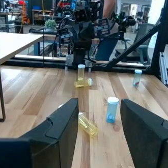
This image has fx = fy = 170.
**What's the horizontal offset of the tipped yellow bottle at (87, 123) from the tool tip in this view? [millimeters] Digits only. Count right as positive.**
-11

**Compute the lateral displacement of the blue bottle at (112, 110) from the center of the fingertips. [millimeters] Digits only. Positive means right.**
+47

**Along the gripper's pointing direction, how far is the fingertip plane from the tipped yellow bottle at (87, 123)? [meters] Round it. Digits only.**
0.23

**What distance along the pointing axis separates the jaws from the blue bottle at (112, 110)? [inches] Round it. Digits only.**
10

